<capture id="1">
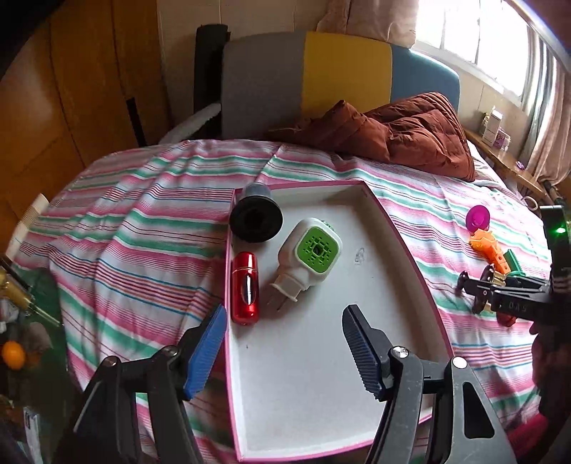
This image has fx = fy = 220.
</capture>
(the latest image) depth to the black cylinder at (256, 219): 24 cm
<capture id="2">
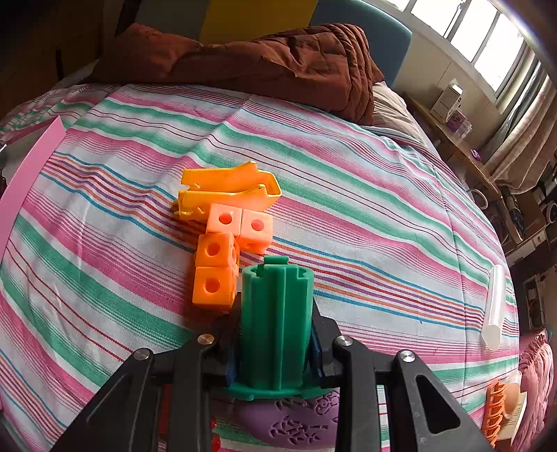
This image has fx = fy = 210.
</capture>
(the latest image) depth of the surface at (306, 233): 15 cm
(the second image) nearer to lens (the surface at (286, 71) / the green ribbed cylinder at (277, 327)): the green ribbed cylinder at (277, 327)
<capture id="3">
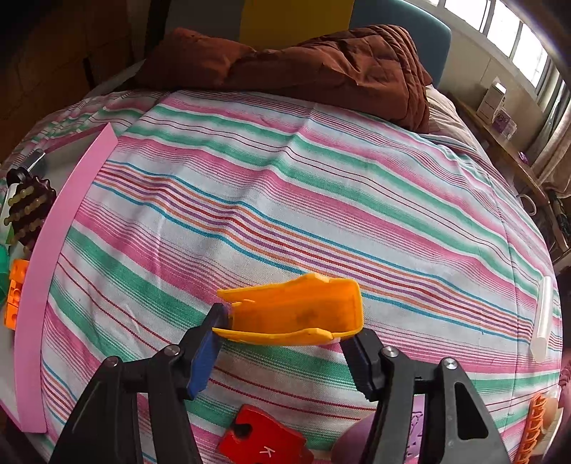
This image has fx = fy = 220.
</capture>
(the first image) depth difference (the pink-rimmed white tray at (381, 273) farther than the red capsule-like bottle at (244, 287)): 3 cm
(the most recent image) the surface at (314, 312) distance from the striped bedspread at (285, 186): 11 cm
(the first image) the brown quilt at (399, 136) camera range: 38 cm
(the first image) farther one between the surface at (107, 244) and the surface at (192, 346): the surface at (107, 244)
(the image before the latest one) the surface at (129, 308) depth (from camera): 10 cm
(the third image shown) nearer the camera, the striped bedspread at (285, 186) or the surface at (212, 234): the surface at (212, 234)
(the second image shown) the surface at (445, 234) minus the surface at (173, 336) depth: 11 cm
